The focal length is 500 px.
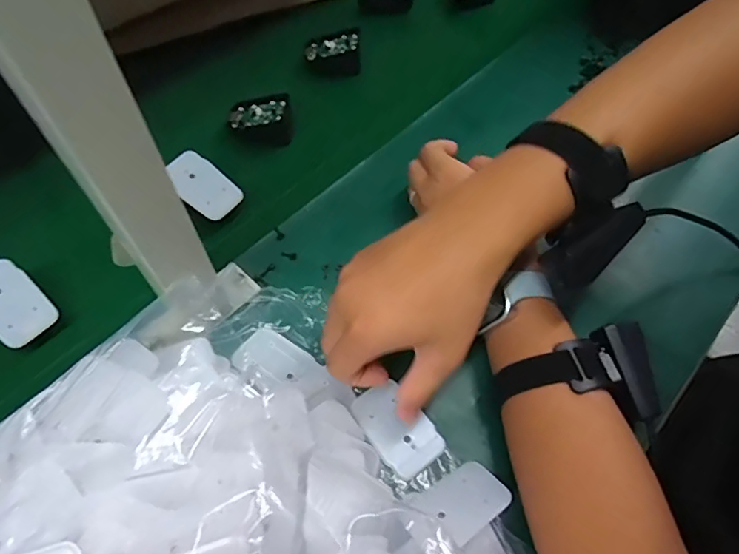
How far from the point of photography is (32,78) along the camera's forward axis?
197 millimetres

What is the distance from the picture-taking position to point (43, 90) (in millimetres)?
203

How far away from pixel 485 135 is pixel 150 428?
43.4cm

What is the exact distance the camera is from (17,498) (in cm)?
26.5

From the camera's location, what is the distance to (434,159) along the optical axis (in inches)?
16.85

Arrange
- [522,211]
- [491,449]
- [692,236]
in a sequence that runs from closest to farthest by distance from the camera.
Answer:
1. [522,211]
2. [491,449]
3. [692,236]

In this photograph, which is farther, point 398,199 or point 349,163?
point 349,163

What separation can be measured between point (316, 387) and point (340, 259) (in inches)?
4.99

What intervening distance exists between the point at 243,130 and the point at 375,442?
13.59 inches

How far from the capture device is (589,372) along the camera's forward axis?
1.082 feet

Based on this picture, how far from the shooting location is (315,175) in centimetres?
63.3

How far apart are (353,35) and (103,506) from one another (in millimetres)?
526

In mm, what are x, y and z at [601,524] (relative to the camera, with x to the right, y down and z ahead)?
(135, 145, 290)

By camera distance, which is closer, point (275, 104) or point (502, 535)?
point (502, 535)

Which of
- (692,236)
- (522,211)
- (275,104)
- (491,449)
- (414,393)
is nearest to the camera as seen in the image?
(522,211)

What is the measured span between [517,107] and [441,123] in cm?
9.8

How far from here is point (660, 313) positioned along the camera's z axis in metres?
0.46

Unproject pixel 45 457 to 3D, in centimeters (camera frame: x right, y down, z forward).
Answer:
(-18.1, 10.1, 27.7)

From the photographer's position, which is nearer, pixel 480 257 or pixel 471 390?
pixel 480 257

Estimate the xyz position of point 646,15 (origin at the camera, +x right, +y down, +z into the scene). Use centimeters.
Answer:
(39.8, -37.6, 72.4)

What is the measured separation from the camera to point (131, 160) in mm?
254

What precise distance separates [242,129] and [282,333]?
23.9cm

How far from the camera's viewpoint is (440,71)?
2.110 feet
